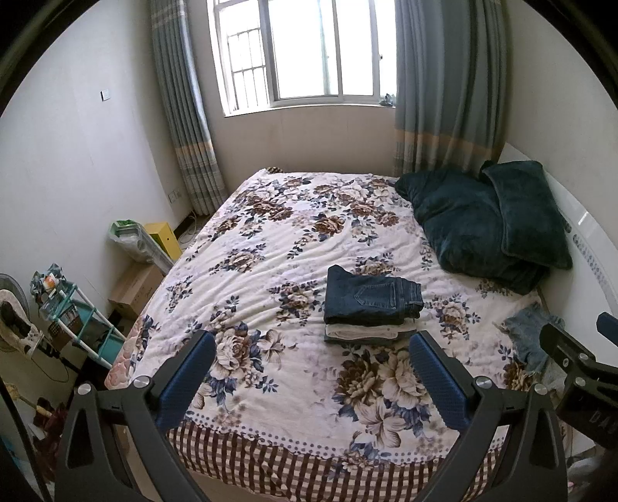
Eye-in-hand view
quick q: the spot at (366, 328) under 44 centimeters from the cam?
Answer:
no
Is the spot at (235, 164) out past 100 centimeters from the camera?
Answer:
yes
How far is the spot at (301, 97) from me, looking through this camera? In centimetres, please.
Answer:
The spot at (301, 97) sits about 161 centimeters away.
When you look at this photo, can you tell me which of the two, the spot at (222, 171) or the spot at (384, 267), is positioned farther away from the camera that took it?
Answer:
Looks like the spot at (222, 171).
